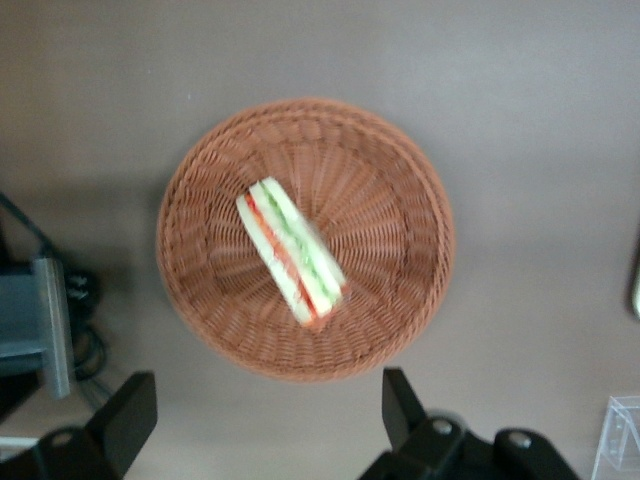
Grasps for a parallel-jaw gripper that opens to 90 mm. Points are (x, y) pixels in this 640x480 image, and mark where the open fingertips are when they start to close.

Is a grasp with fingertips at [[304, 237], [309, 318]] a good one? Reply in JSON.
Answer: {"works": false, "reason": "slips"}

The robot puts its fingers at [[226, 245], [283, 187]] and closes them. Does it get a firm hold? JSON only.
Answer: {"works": false, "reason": "off_balance"}

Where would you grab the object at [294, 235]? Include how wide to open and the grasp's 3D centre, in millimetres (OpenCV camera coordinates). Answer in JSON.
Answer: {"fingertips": [[275, 305], [339, 252]], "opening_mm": 76, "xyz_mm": [-14, 30, 342]}

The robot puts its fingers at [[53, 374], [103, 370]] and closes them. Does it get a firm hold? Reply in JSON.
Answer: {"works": false, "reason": "off_balance"}

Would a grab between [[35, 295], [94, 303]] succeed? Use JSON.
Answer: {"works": true}

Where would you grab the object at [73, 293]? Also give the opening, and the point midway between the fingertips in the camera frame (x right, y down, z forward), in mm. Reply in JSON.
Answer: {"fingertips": [[35, 326], [97, 321]], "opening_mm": 65, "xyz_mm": [-266, 82, 400]}

